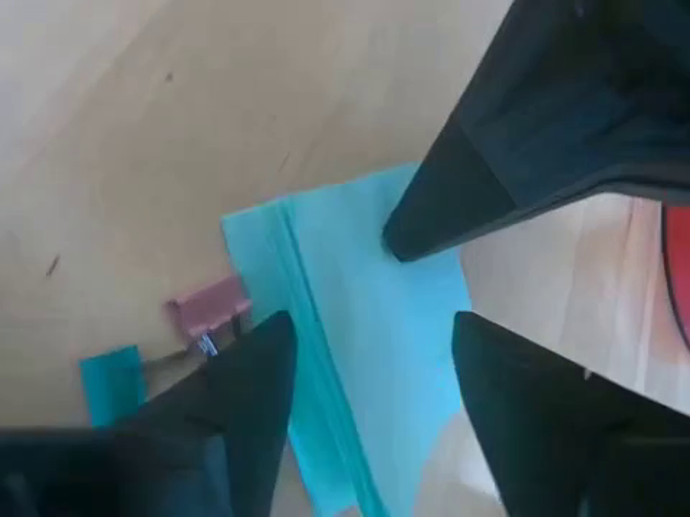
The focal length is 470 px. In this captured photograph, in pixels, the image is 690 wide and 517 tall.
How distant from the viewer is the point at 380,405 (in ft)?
0.421

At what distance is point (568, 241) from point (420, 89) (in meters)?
0.107

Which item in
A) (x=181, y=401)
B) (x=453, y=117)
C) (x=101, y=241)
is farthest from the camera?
(x=453, y=117)

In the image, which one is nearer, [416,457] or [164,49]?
[164,49]

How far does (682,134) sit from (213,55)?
0.311 ft

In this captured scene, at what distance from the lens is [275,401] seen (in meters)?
0.091

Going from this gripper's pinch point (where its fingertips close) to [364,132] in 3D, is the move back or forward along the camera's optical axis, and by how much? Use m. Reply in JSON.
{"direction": "forward", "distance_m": 0.020}

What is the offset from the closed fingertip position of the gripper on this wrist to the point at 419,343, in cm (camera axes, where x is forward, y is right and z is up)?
(3.3, 1.7, -0.8)

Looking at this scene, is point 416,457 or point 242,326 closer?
point 242,326

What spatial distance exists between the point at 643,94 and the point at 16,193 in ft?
0.376

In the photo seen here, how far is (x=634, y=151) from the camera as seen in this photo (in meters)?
0.095

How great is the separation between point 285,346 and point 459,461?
8.6cm

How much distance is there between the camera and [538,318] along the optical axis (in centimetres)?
18.8

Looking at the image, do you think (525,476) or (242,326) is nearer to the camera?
(525,476)

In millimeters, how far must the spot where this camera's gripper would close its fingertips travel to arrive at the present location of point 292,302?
19

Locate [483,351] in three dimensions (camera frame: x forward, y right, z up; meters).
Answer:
(0.088, 0.026, -0.017)

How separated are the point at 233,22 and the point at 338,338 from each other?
0.079 meters

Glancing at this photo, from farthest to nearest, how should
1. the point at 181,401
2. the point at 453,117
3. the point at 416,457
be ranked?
1. the point at 416,457
2. the point at 453,117
3. the point at 181,401

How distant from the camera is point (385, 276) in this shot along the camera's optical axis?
0.135m

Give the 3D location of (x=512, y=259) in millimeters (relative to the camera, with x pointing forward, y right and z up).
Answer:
(178, 63, 0)

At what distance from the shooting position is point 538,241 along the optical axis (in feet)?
0.629

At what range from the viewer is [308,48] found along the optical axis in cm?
11.8

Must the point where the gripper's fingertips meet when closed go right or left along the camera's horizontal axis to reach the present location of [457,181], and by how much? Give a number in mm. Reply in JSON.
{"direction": "right", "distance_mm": 23}

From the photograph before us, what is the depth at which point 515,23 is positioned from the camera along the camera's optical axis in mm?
105

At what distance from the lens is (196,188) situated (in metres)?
0.096

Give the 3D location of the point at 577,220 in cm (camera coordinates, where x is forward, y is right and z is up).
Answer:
(21.7, 10.5, 1.7)

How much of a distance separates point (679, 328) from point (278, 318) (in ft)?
0.995
